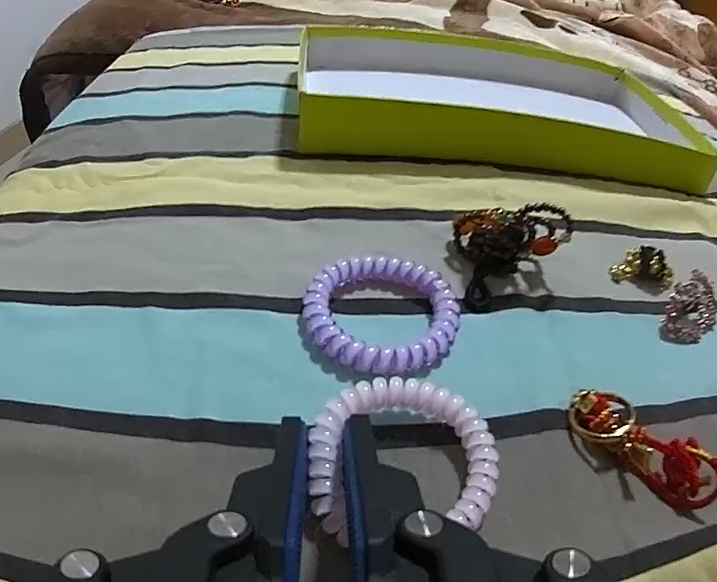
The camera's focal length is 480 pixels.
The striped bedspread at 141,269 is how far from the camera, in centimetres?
17.3 cm.
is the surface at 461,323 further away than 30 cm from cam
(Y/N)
N.
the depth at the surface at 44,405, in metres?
Estimated at 0.126 m.
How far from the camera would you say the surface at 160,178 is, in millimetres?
Close to 218 mm.
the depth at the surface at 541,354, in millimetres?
Roughly 161 mm from the viewpoint.
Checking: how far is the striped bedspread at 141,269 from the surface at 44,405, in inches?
Somewhere around 2.6 in.
